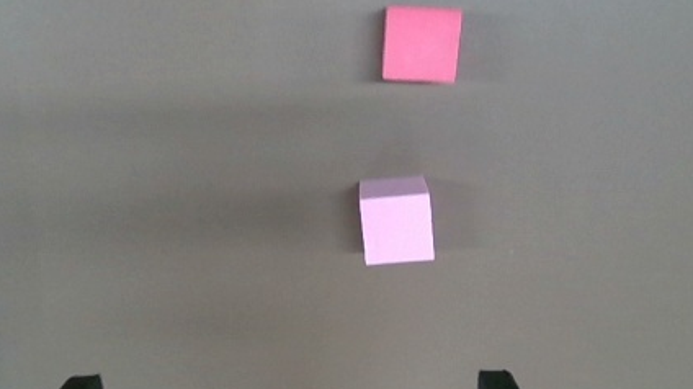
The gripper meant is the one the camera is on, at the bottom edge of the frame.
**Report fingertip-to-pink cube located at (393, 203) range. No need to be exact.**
385 millimeters

